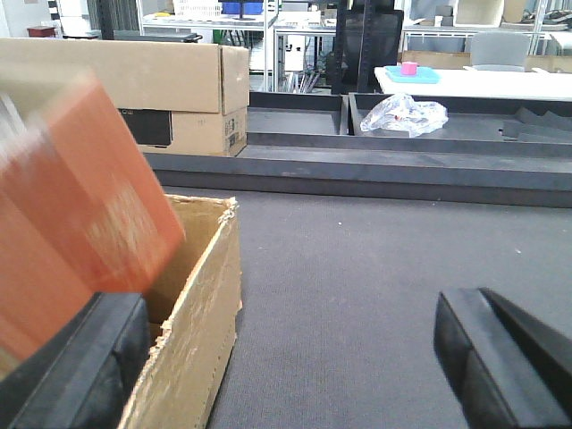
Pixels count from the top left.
How far off is the grey carpet-like counter at pixel x=357, y=268 from the crumpled plastic bag at pixel x=404, y=115? Report lengths in cm.

97.9

Depth of the grey carpet-like counter at pixel x=357, y=268 from the viewer? Report lengths in cm.

69.9

Please identify which of the crumpled plastic bag at pixel x=404, y=115 and the closed carton at pixel x=126, y=79 is nearest the camera.

closed carton

Need depth of pixel x=561, y=114 from the camera. Report lengths in cm.

177.8

which one is more distant pixel x=448, y=92 or pixel x=279, y=152

pixel x=448, y=92

Work out how far pixel x=111, y=326 is from the camera's viewpoint. Report lengths in cm.

9.2

Now determine: pixel x=85, y=141 or pixel x=533, y=73, which is farther from the camera?

pixel x=533, y=73

